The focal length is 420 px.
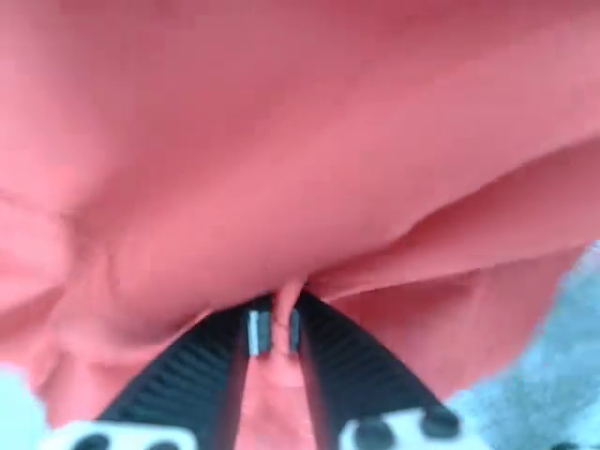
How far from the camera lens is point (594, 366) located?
0.633ft

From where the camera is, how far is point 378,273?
14.3cm

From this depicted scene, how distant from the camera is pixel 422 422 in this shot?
0.247ft

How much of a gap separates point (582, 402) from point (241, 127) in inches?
8.35

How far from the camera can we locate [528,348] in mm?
182

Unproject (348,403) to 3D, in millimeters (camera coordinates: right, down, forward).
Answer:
(10, 36, 86)

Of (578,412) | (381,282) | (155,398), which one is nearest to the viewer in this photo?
(155,398)

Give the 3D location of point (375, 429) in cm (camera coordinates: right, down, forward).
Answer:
(1.3, 3.6, 7.4)

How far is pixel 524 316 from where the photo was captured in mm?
160

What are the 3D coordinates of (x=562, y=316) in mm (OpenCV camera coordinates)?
(108, 37, 173)

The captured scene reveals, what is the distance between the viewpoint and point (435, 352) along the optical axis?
0.158m

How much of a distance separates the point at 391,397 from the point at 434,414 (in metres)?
0.011

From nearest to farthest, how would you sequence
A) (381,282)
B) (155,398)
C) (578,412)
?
(155,398) < (381,282) < (578,412)

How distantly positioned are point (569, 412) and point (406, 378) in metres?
0.173

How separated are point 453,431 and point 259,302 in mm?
65

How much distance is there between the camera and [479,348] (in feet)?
0.533

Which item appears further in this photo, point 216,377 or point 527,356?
point 527,356

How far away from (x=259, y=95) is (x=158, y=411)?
8.0 cm

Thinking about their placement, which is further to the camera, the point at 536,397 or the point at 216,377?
the point at 536,397

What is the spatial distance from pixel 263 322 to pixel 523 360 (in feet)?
0.427

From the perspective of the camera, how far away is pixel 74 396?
0.503 feet

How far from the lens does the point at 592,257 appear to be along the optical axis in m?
0.154

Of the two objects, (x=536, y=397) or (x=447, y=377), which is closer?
(x=447, y=377)
